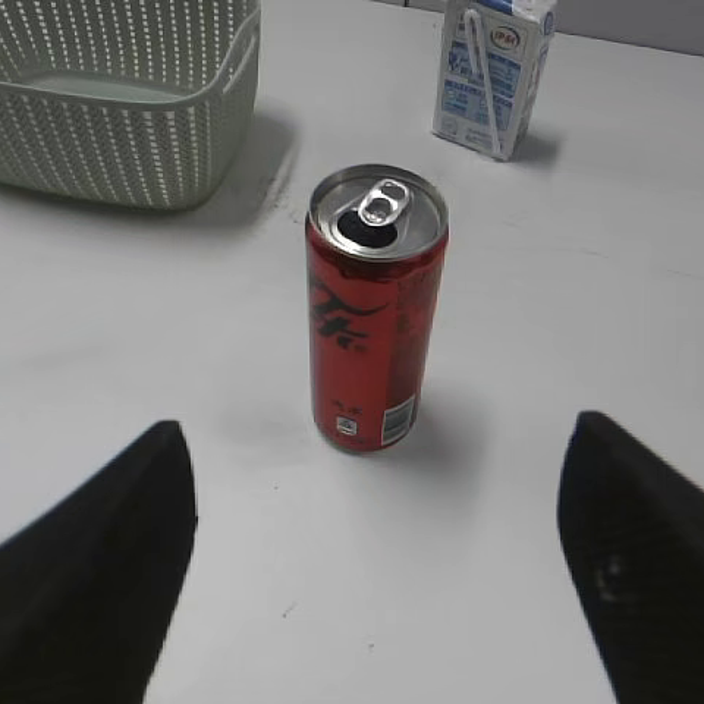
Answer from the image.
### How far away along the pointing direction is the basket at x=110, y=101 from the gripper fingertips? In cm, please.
29.4 centimetres

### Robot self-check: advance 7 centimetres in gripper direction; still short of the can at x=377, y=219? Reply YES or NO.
YES

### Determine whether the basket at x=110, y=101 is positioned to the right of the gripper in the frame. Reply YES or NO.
NO

